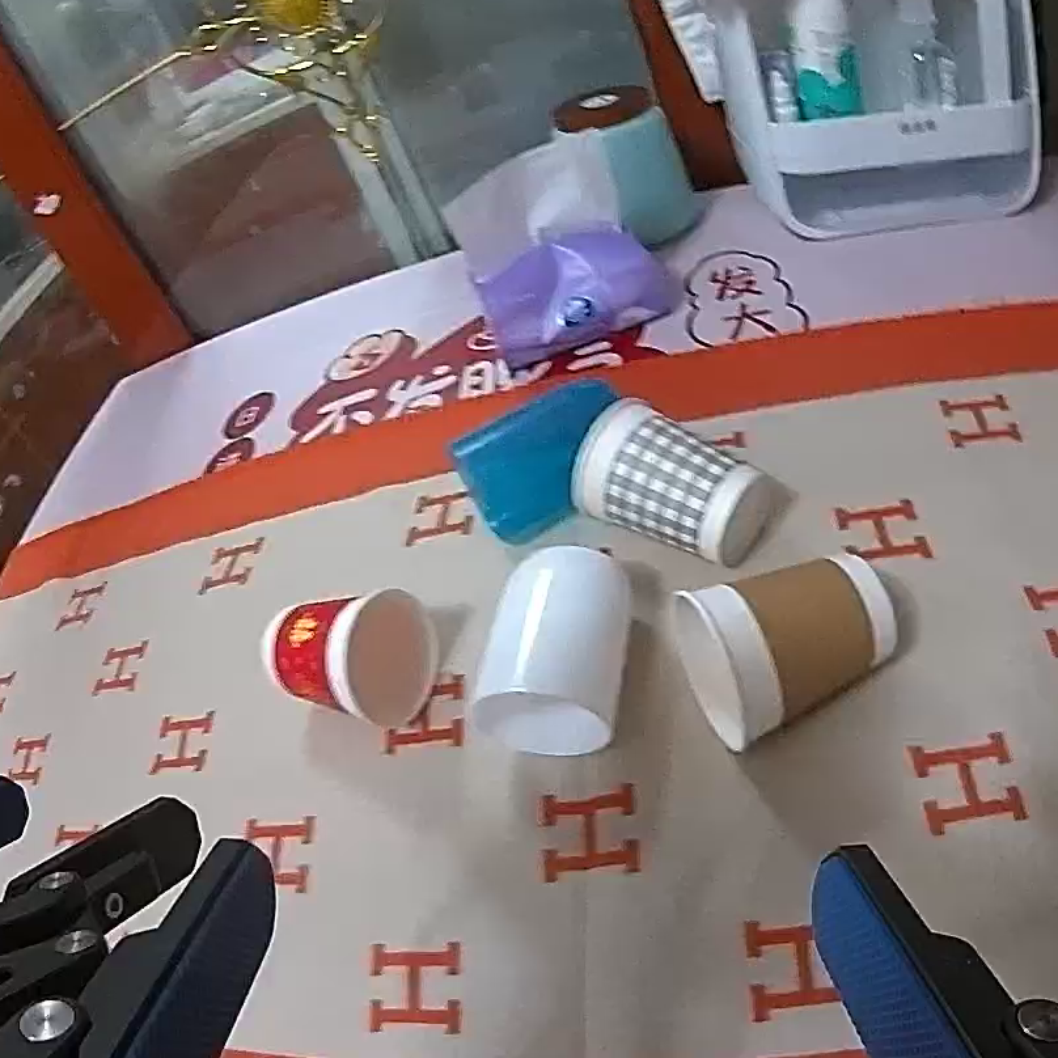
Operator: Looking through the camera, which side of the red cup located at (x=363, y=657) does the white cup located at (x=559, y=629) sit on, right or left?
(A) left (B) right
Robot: (B)
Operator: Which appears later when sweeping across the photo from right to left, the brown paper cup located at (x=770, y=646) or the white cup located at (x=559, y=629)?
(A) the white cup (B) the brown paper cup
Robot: (A)
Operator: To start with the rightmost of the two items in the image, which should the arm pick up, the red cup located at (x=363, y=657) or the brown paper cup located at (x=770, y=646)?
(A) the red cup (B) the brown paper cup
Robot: (B)
